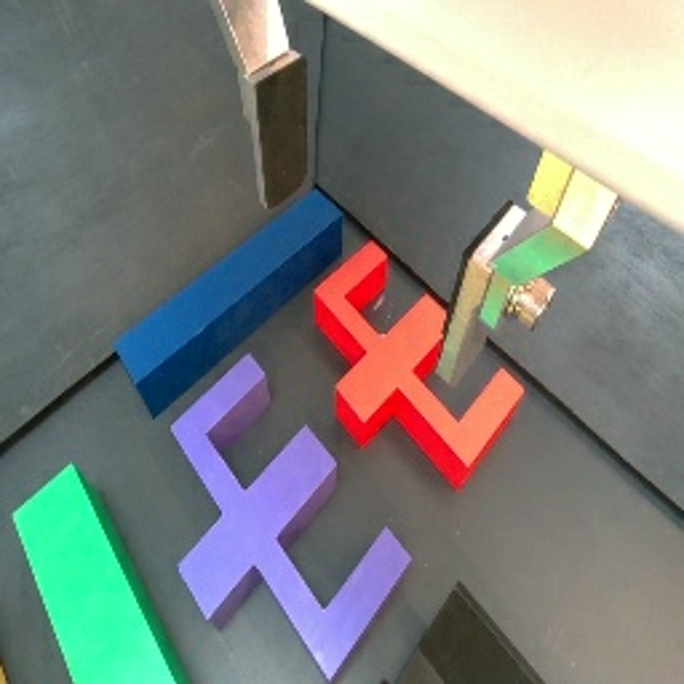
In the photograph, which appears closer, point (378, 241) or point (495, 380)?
point (495, 380)

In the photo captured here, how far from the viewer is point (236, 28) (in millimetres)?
130

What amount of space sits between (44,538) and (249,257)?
199 millimetres

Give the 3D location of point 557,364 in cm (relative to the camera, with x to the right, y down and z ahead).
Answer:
(17.1, 1.1, 31.8)

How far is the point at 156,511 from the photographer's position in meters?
0.29

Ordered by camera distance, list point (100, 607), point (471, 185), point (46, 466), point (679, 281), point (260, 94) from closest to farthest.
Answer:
1. point (260, 94)
2. point (100, 607)
3. point (679, 281)
4. point (46, 466)
5. point (471, 185)

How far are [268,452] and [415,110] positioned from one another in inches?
10.17

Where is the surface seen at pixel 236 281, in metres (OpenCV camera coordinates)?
(-0.077, -0.038, 0.333)

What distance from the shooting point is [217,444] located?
11.69 inches

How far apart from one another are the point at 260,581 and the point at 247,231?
23.7cm

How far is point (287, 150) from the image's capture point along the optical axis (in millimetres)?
163

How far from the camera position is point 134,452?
0.31m

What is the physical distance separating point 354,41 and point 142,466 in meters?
0.34

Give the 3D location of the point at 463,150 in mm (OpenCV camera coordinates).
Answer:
(110, -124, 354)

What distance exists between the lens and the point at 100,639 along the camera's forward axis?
21.8 centimetres

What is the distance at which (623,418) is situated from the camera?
295mm

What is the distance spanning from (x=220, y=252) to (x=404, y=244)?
169 millimetres

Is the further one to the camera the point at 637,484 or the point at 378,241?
the point at 378,241

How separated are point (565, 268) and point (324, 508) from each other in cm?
22.3

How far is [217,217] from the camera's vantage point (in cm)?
37.9

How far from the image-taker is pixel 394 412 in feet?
1.04

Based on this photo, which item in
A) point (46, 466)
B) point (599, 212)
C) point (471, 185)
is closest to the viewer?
point (599, 212)

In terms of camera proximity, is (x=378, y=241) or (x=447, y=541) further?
(x=378, y=241)
